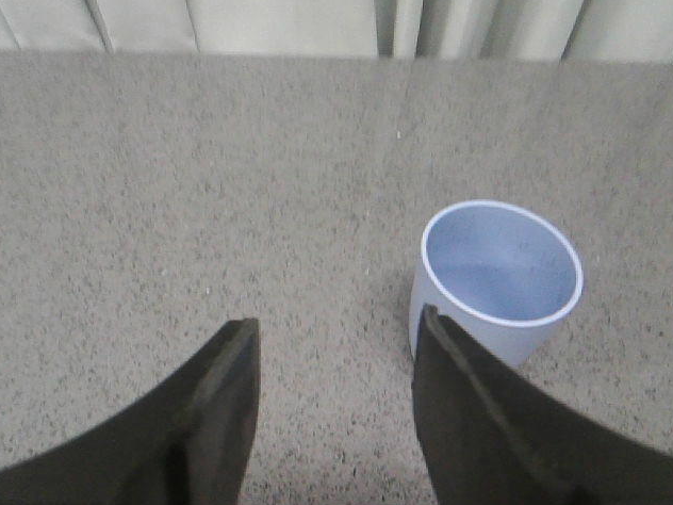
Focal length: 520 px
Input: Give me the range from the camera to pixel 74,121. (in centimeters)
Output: 46.4 centimeters
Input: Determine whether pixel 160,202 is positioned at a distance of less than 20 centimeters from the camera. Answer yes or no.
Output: no
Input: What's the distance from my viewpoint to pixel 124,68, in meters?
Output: 0.522 meters
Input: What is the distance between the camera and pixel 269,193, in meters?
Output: 0.423 meters
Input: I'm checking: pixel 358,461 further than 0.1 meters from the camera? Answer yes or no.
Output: yes
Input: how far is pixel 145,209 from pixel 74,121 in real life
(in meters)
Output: 0.133 meters
